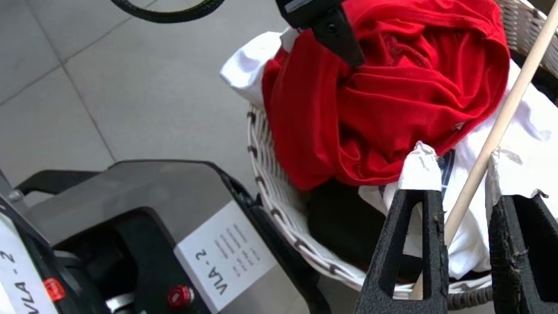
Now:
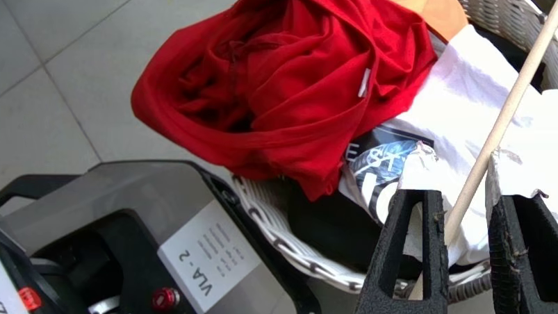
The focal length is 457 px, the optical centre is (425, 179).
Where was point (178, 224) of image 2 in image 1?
[196, 223]
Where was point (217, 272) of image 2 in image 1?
[233, 272]
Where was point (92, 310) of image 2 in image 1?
[107, 305]
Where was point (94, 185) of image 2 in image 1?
[113, 182]
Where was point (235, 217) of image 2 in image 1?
[253, 219]
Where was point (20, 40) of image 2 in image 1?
[41, 40]
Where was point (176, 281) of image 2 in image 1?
[191, 279]
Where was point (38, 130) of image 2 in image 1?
[54, 128]
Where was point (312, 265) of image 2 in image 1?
[331, 267]
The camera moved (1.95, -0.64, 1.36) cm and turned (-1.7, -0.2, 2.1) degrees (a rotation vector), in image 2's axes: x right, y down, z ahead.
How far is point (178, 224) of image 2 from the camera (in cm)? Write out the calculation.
In image 1: (196, 223)
Lens distortion: small
Corrected for the turn = (196, 223) rotated by (1.7, 0.2, -2.1) degrees = (200, 218)
Disparity in x = 200 - 178 = 22 px
Pixels from centre = 200 - 425 = -225 px
Depth = (focal length · move right - pixels from centre · move ahead) / disparity = (457 · 1.95 - (-225) · 1.36) / 22 = (891.15 - (-306)) / 22 = 1197.15 / 22 = 54.4 cm
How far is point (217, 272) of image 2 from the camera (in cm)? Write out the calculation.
In image 1: (233, 272)
Lens distortion: small
Corrected for the turn = (233, 272) rotated by (1.7, 0.2, -2.1) degrees = (239, 265)
Disparity in x = 239 - 217 = 22 px
Pixels from centre = 239 - 425 = -186 px
Depth = (focal length · move right - pixels from centre · move ahead) / disparity = (457 · 1.95 - (-186) · 1.36) / 22 = (891.15 - (-252.96)) / 22 = 1144.11 / 22 = 52.0 cm
